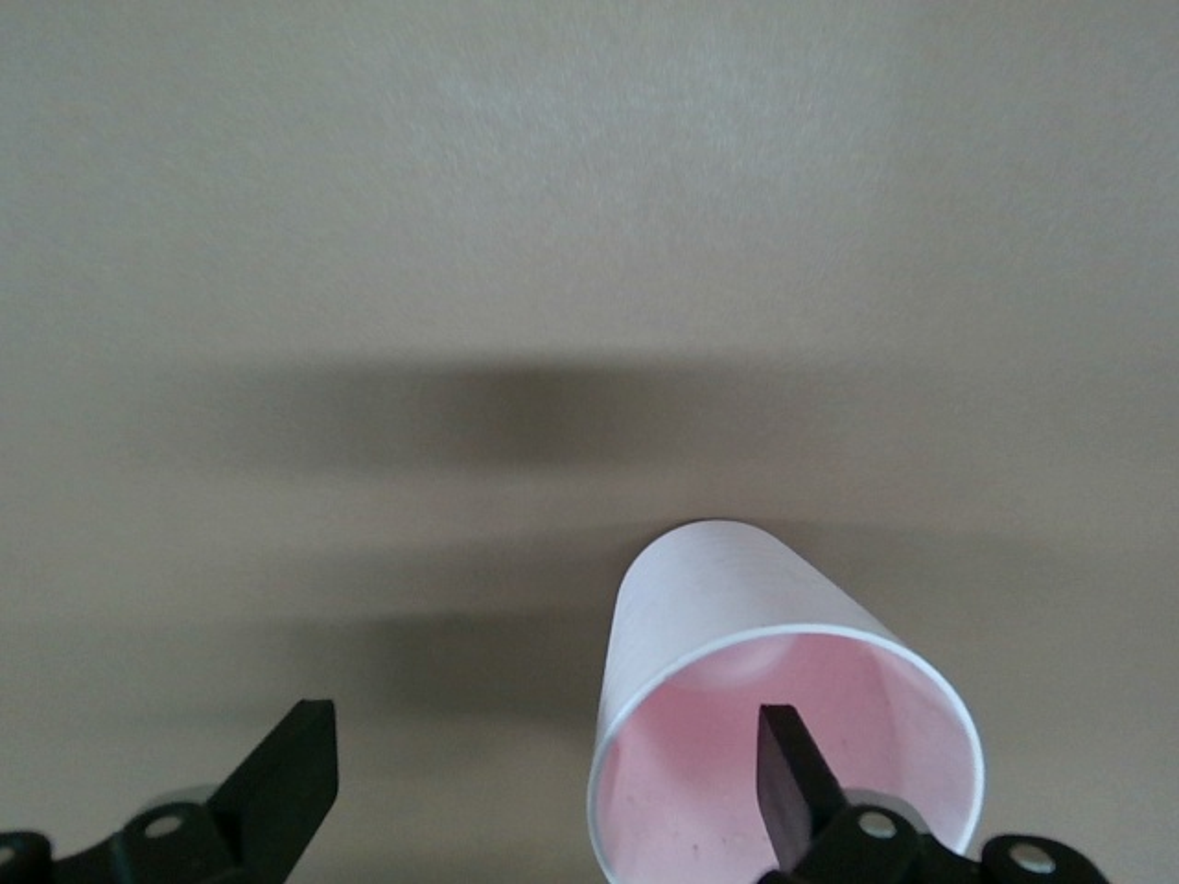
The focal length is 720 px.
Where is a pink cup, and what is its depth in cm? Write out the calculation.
Pixel: (730, 627)
Edge pixels: (601, 702), (962, 702)
Size in the image = 962 − 601 = 361 px
True size ≈ 7.0 cm
Distance from the camera = focal length × true size ÷ size in the image = 720 × 7.0 ÷ 361 = 14.0 cm
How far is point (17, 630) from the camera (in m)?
0.21
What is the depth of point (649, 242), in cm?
18.8
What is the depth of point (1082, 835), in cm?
24.8
